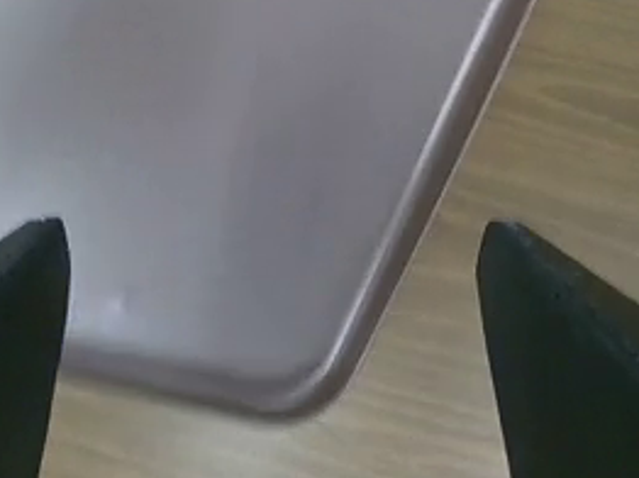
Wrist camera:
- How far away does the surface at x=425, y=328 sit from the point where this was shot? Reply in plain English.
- The surface at x=425, y=328 appears at a camera distance of 41.3 cm.
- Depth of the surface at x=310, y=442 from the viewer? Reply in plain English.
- The distance between the lens and the surface at x=310, y=442 is 40.8 cm.
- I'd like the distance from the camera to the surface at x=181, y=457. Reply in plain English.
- From the lens, the surface at x=181, y=457 is about 41.2 cm away.
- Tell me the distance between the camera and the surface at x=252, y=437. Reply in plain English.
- Measured from the camera, the surface at x=252, y=437 is 41.1 cm away.
